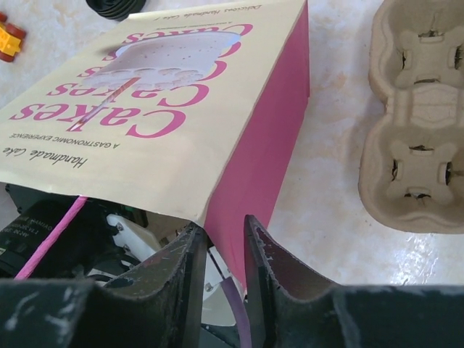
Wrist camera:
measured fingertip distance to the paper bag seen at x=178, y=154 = 3.8 cm
